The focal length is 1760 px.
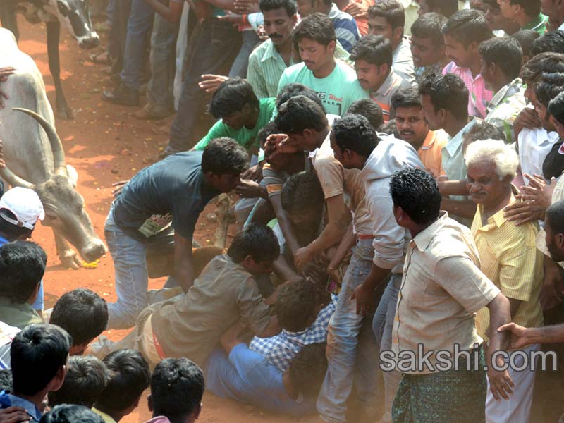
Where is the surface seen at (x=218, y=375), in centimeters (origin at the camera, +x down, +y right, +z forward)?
(120, -47, 1286)

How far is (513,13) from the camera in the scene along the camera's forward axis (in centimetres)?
1500

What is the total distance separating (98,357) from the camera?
44.3ft

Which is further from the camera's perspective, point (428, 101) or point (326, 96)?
point (326, 96)

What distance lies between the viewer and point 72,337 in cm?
960

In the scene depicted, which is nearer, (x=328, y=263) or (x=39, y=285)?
(x=39, y=285)

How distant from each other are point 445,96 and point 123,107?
13.3 m

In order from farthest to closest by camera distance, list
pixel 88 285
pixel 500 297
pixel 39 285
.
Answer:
pixel 88 285, pixel 39 285, pixel 500 297

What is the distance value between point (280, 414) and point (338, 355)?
0.96 meters

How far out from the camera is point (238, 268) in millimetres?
12499

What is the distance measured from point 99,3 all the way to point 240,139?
15160mm

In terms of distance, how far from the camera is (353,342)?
11.7m

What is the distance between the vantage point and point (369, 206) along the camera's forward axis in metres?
10.7

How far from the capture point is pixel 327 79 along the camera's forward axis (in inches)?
569

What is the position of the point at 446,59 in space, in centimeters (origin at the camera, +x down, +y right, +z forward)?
(-135, 147, 1568)

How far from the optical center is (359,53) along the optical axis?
14041 millimetres

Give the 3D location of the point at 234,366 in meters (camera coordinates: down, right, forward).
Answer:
(1.11, -0.34, 12.60)

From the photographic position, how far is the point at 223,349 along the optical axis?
1308 cm

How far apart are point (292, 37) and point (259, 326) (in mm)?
3340

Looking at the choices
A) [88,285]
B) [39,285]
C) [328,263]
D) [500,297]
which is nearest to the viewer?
[500,297]

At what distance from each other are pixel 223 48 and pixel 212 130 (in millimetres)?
5935

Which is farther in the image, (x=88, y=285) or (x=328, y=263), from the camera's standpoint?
(x=88, y=285)

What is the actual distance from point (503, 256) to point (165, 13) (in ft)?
40.2
